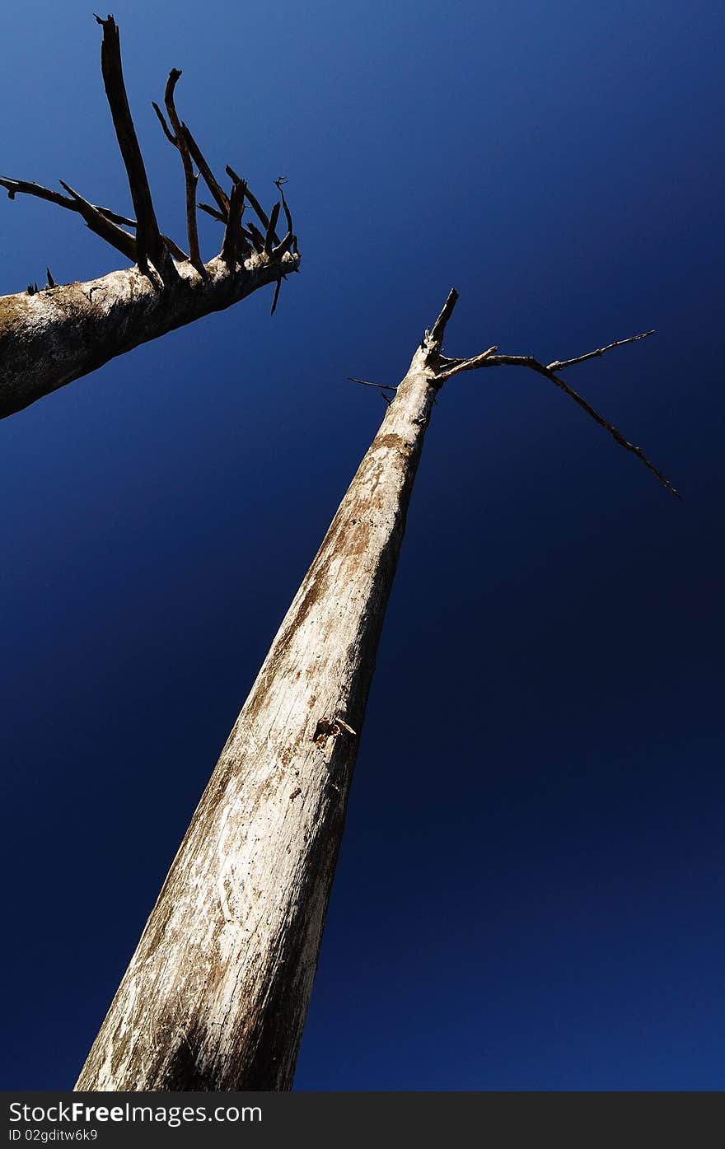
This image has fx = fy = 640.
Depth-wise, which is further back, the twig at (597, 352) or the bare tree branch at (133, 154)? the twig
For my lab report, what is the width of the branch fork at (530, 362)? 0.2 feet
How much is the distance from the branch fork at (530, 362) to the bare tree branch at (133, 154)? 6.4 feet
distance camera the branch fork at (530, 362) 10.5 feet
